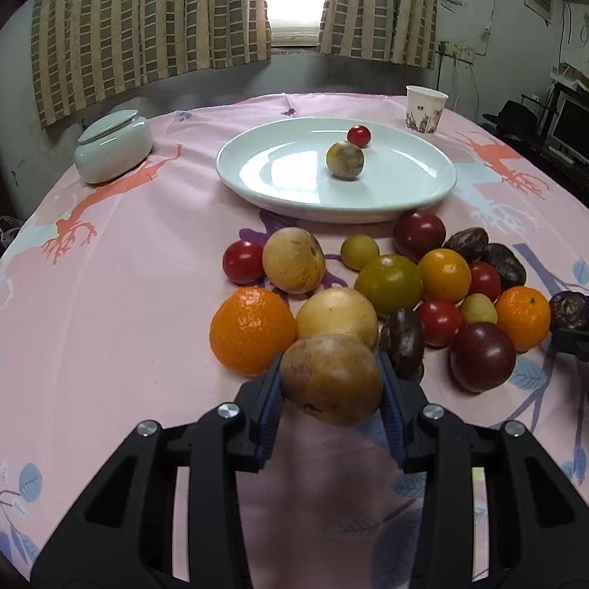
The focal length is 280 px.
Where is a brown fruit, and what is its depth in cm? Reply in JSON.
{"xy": [331, 379], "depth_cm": 8.9}
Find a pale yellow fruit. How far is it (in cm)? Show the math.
Location: (337, 315)
Edge pixels: (299, 310), (378, 321)
Size in the image = sqrt((378 - 299)**2 + (321 - 310)**2) = 80 px
Real size ~ 4.2 cm
Depth = focal length * real size / size in the image = 280 * 4.2 / 80 = 14.7 cm
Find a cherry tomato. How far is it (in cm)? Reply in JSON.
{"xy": [358, 136], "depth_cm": 32.5}
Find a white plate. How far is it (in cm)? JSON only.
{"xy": [285, 181], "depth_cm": 26.8}
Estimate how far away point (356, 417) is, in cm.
9.3
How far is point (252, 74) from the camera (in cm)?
75.9
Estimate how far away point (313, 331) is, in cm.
13.8
